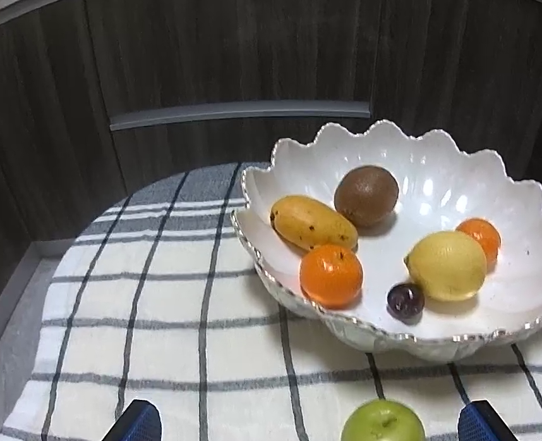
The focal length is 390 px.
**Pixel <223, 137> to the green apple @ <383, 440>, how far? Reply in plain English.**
About 77.1 cm.

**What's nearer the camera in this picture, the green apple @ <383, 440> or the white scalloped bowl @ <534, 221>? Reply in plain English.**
Looks like the green apple.

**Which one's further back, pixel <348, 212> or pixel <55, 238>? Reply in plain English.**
That would be pixel <55, 238>.

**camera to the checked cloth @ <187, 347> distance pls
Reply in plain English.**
It's about 27.4 cm away.

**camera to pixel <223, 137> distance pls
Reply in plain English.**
The depth is 86.1 cm.

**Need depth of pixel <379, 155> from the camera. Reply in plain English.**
It's roughly 40.6 cm from the lens.

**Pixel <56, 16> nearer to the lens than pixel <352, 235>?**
no

